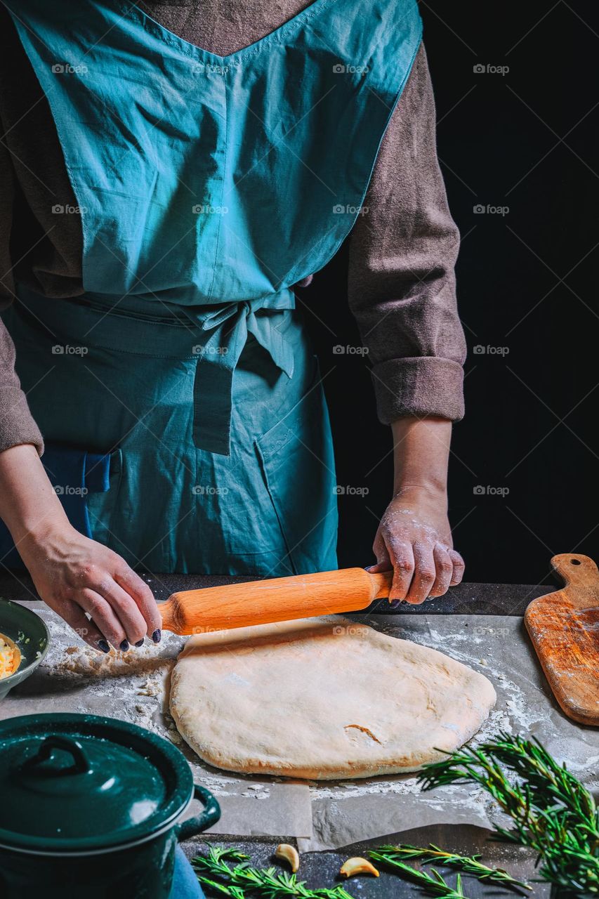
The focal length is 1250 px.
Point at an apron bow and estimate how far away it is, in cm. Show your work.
Position in the image: (227, 359)
Edge pixels: (195, 443), (287, 289)
Size in pixels = sqrt((287 - 195)^2 + (443 - 289)^2) = 179 px
Real size ≈ 20.7 cm
Depth = focal length * real size / size in pixels = 1250 * 20.7 / 179 = 144.6 cm
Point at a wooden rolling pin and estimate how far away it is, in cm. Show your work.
Position in the image: (272, 600)
Edge pixels: (162, 617), (390, 583)
Size in pixels = sqrt((390 - 162)^2 + (617 - 583)^2) = 231 px
Real size ≈ 23.7 cm
Depth = focal length * real size / size in pixels = 1250 * 23.7 / 231 = 128.2 cm
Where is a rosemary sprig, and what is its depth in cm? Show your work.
Position in the image: (447, 860)
Edge pixels: (370, 852), (530, 886)
Size in pixels = sqrt((530 - 370)^2 + (886 - 852)^2) = 164 px
Real size ≈ 13.4 cm
Depth = focal length * real size / size in pixels = 1250 * 13.4 / 164 = 102.1 cm
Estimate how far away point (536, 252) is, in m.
1.884
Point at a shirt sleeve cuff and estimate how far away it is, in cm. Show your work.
Position in the image: (418, 388)
Edge pixels: (374, 388), (462, 388)
Size in pixels = 462 - 374 = 88 px
Real size ≈ 10.3 cm
Depth = focal length * real size / size in pixels = 1250 * 10.3 / 88 = 146.3 cm
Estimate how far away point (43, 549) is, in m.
1.254
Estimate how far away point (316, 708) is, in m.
1.201
